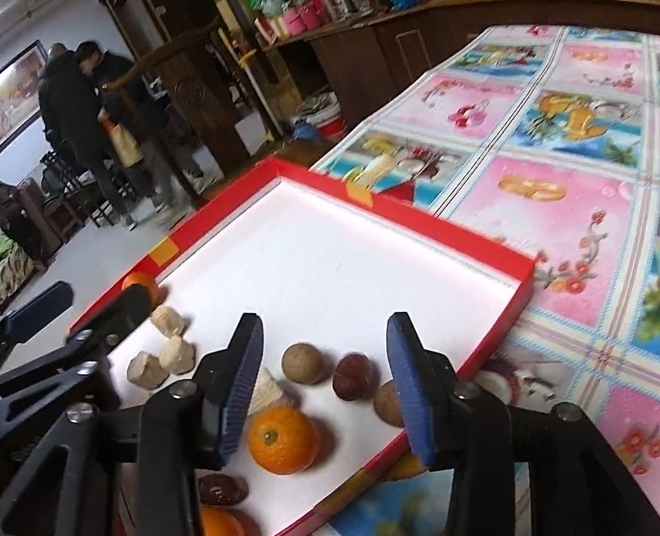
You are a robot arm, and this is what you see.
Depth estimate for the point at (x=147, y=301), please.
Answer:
It's 0.16 m away.
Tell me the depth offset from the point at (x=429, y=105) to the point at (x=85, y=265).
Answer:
Something like 2.10 m.
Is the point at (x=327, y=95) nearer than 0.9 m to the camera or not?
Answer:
no
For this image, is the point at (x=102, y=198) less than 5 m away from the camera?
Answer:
yes
